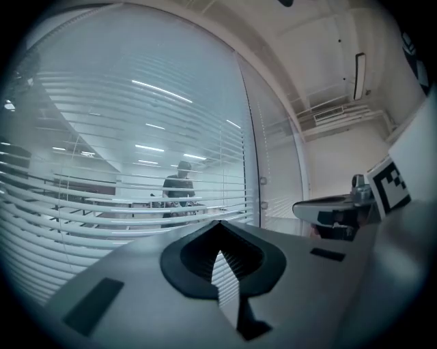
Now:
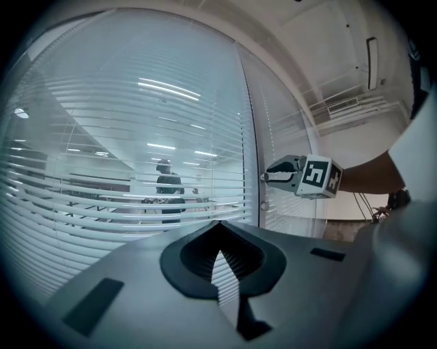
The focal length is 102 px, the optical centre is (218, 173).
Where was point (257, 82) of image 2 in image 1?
[253, 90]
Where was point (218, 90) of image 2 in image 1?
[223, 98]
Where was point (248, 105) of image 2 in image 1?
[246, 113]
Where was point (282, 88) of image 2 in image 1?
[272, 95]
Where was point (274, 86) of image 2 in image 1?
[266, 92]
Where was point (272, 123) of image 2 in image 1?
[265, 130]
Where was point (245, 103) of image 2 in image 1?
[244, 112]
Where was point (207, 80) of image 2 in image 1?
[214, 87]
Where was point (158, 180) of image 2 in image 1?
moved
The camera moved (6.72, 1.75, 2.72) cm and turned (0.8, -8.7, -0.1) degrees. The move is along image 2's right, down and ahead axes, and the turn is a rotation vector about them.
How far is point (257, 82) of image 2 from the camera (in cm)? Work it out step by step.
In image 1: (253, 90)
Lens distortion: too large to triangulate
Depth by eye: about 47.1 cm
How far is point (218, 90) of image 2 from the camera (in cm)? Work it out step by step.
In image 1: (223, 98)
Lens distortion: too large to triangulate
Depth by eye: about 29.5 cm
